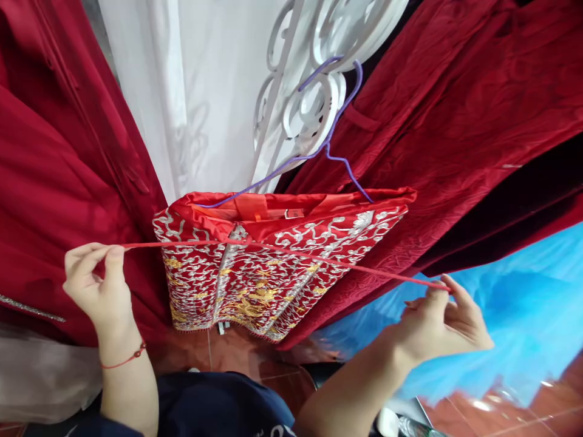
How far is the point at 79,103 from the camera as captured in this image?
158 millimetres

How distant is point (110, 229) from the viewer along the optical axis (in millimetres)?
249

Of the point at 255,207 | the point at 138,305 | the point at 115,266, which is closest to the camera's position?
the point at 115,266

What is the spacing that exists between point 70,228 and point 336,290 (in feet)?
1.975

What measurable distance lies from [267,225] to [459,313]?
0.843 ft

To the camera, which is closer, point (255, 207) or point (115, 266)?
point (115, 266)

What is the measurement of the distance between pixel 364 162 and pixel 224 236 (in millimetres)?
292

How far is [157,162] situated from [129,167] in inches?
10.27

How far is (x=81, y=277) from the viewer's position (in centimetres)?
14.3

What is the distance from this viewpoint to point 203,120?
0.467m

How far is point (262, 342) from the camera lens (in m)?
1.168

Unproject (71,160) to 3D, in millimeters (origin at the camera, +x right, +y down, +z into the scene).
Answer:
(-252, -92, 155)

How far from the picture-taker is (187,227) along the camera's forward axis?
240mm

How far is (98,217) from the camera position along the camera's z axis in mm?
219

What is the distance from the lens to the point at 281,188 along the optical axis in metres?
0.609

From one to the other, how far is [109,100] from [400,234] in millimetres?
564

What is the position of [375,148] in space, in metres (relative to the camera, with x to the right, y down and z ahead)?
(0.122, -0.147, 0.367)

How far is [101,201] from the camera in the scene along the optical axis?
214 mm

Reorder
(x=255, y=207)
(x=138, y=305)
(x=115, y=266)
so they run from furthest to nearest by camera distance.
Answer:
(x=138, y=305), (x=255, y=207), (x=115, y=266)

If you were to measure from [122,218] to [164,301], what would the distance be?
1.534ft

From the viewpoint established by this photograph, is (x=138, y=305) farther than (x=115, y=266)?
Yes

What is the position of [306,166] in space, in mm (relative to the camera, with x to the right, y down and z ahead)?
(32, -176, 532)
